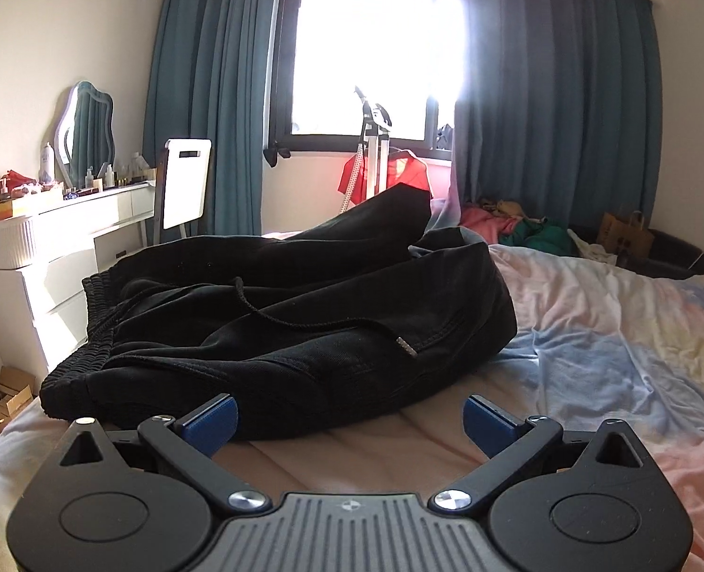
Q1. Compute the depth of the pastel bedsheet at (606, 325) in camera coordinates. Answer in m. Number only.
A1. 0.51

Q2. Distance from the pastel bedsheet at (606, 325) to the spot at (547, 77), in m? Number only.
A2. 1.64

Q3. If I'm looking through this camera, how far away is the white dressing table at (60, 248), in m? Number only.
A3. 0.85

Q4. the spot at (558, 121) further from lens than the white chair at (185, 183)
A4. yes

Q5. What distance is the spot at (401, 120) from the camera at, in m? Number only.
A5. 1.84

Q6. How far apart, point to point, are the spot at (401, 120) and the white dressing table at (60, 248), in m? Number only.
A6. 1.77

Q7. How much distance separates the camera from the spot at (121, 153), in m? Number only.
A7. 1.53

